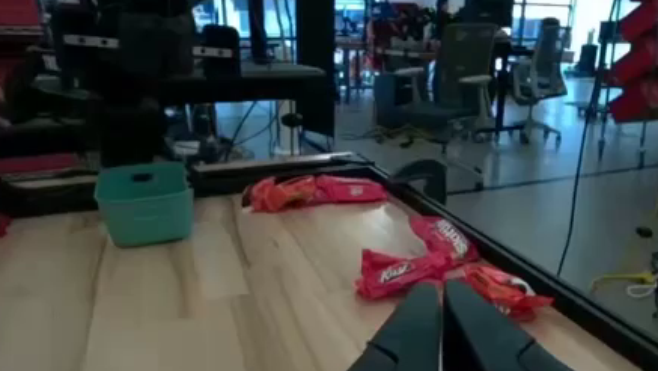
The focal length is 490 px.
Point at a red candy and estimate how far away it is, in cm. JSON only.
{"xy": [390, 273], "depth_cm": 46.0}
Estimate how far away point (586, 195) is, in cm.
337.6
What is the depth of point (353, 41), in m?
4.207
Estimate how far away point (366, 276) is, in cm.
46.3
